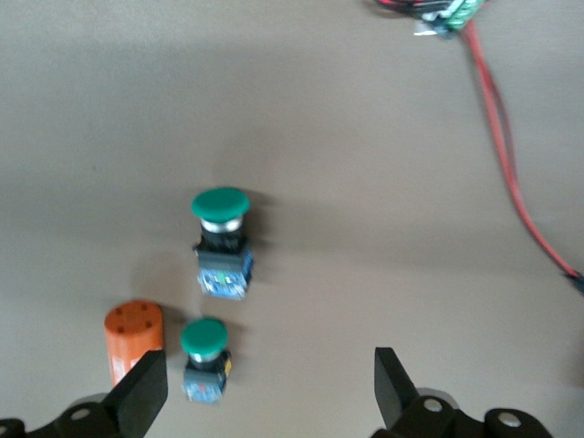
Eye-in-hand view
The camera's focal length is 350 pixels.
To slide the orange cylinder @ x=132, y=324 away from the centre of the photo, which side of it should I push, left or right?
right

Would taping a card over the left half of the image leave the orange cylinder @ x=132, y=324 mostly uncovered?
no

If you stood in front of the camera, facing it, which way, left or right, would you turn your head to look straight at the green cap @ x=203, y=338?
right

